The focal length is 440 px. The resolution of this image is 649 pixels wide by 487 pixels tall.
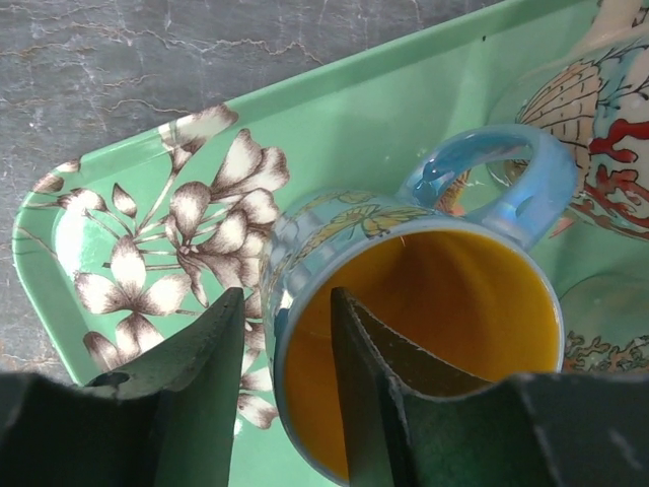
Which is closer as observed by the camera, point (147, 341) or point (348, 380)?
point (348, 380)

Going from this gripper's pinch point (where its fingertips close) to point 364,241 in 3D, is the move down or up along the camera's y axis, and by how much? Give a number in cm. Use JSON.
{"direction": "up", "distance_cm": 1.8}

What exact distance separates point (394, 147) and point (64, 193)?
0.165 meters

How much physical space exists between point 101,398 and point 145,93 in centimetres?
19.8

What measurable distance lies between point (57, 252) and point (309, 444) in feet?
0.525

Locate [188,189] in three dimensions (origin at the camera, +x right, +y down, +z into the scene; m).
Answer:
(-0.068, -0.027, 0.214)

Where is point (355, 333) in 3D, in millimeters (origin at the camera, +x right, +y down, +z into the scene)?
(7, 21, 102)

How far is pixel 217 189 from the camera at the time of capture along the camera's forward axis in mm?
216

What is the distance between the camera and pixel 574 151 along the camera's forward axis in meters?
0.170

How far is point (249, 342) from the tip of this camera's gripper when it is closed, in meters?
0.098

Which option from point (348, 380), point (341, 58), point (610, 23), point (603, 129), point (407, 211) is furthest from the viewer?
point (341, 58)

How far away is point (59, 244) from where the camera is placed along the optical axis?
8.13 inches

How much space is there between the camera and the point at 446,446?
51 mm

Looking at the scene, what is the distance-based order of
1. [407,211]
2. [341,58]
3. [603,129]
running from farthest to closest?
[341,58] → [603,129] → [407,211]

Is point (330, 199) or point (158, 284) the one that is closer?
point (330, 199)

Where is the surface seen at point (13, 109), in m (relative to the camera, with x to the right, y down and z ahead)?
(-0.147, -0.063, 0.195)

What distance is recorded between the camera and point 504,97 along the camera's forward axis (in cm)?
23.1

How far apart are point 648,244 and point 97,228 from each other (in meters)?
0.309

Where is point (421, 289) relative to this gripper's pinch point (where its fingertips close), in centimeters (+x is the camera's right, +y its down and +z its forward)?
(5.9, 0.5, 6.6)

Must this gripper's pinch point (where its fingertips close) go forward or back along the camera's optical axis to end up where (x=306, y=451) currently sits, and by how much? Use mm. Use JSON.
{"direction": "back", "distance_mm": 24}

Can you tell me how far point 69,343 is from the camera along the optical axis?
0.207m

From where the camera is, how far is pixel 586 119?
16.2 centimetres

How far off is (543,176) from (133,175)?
6.85 inches

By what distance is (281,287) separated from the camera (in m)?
0.138

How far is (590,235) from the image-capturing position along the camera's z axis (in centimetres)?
26.2

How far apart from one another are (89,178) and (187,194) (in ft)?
0.150

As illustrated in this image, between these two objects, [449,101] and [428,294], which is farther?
[449,101]
